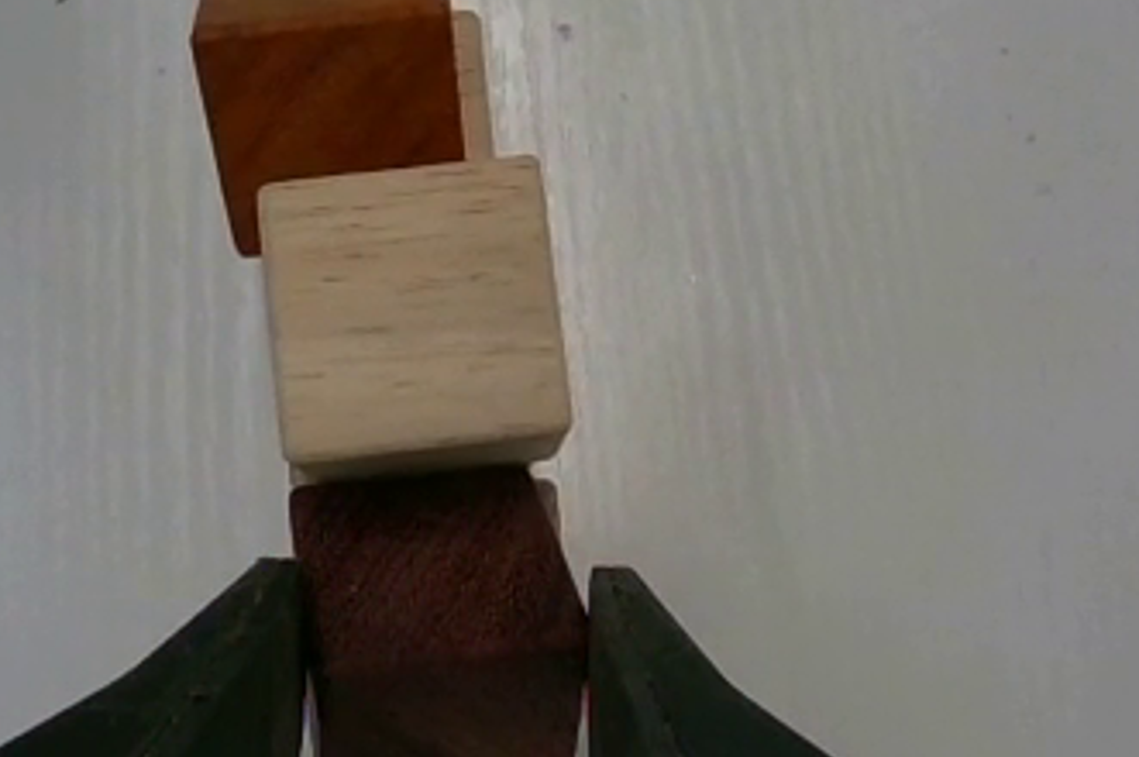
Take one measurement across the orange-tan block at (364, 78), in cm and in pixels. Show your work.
True size ≈ 3.1 cm
Opposite edges: (203, 109), (460, 60)
Apparent size = √((460 - 203)² + (109 - 60)²) = 262 px
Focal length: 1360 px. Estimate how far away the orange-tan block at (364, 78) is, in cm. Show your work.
Depth = focal length × true size / apparent size = 1360 × 3.1 / 262 = 16.1 cm
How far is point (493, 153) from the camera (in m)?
0.215
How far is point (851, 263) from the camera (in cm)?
21.4
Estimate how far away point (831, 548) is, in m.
0.209
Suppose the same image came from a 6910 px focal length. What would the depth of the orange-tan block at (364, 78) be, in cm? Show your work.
Depth = focal length × true size / apparent size = 6910 × 3.1 / 262 = 81.8 cm
